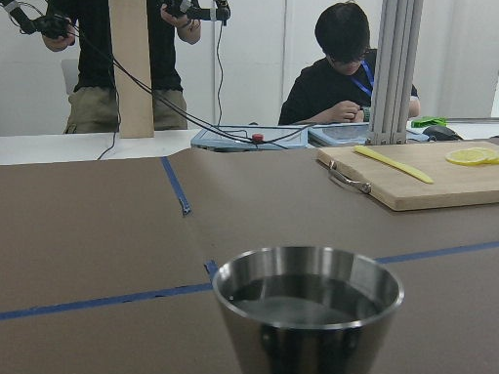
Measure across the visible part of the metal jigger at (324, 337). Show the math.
Physical size ≈ 5.5 cm
Opposite edges: (230, 337), (383, 337)
Size in the image = 383 - 230 = 153 px
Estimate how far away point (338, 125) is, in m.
1.358
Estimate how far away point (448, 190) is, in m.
0.545
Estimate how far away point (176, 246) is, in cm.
42.9
